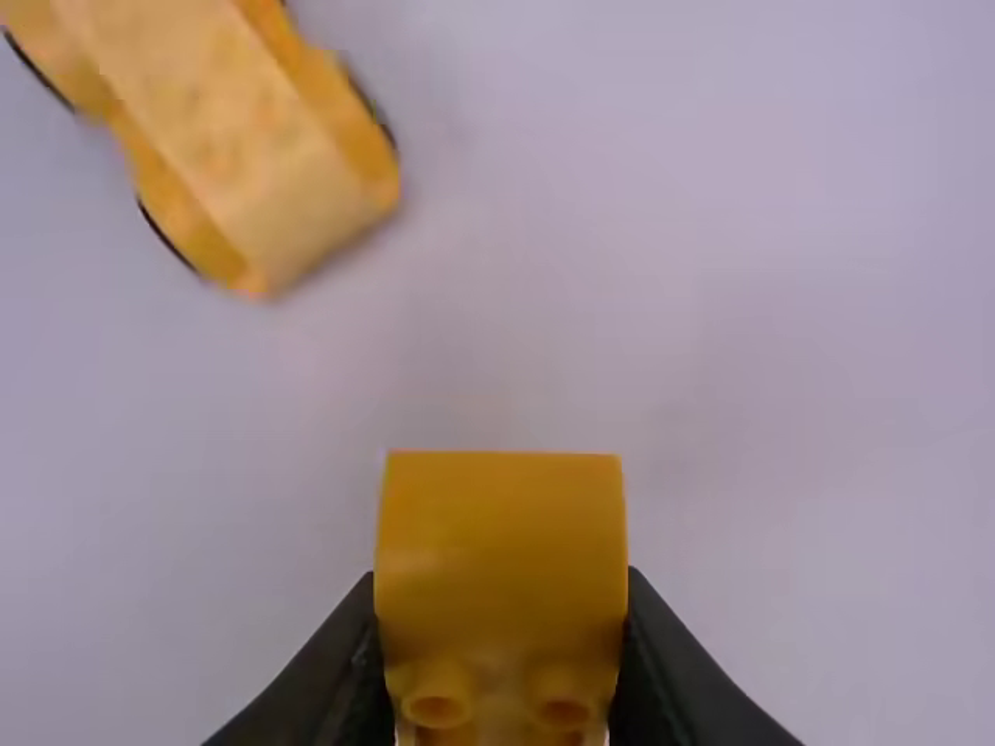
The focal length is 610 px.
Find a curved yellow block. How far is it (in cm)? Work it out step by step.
Position in the image: (265, 162)
Edges: (129, 157), (294, 30)
Apparent span = sqrt((294 - 129)^2 + (157 - 30)^2) = 208 px
Physical span: about 4.7 cm
Distance = focal length * physical span / apparent span = 610 * 4.7 / 208 = 13.8 cm
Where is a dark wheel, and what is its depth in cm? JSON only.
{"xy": [146, 216], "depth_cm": 14.6}
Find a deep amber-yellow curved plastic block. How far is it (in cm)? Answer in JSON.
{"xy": [502, 591], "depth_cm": 7.3}
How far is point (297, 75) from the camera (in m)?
0.130
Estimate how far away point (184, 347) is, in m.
0.167
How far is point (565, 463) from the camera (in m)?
0.081
